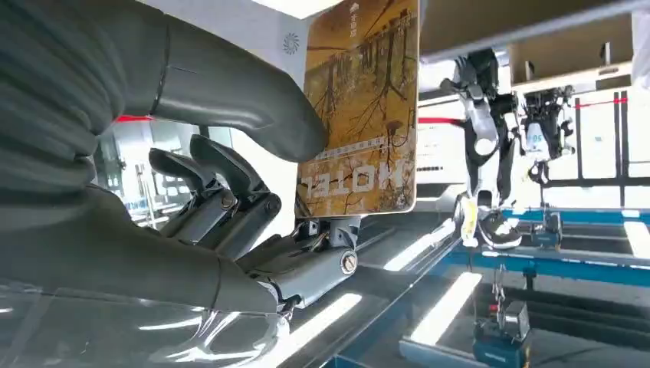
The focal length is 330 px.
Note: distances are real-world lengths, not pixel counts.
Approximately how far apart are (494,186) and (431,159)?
20.167 ft

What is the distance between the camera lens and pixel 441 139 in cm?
743.3

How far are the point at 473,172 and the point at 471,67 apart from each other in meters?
0.559

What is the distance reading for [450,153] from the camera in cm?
736.6

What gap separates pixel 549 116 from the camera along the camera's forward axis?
3666 mm

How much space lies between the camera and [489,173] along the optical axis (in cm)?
172.5

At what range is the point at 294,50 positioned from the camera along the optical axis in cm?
144.6

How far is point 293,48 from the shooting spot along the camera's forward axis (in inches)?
56.99

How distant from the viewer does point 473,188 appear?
1.804 m

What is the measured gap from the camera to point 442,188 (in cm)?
758.7

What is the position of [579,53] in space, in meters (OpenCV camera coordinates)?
(1.582, -0.833, 2.042)

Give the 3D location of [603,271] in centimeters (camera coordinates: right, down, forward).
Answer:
(300.1, 91.8, 354.3)

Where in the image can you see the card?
(361, 108)
